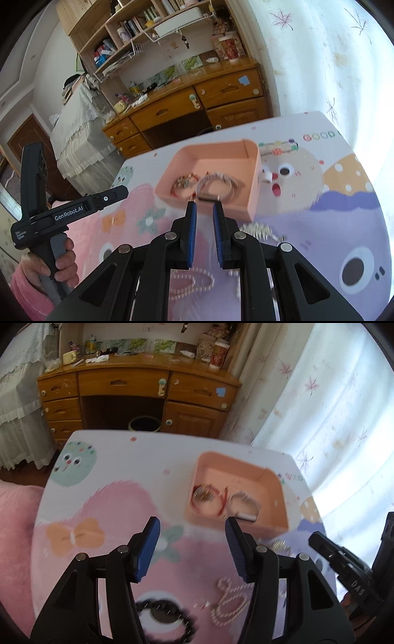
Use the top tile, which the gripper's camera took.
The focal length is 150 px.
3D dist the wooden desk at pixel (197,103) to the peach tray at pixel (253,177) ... 0.702 metres.
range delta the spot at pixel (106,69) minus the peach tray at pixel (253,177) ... 0.540 metres.
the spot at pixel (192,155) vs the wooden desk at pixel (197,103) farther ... The wooden desk at pixel (197,103).
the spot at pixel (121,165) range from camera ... 1.306 metres.
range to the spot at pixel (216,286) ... 0.163 metres.
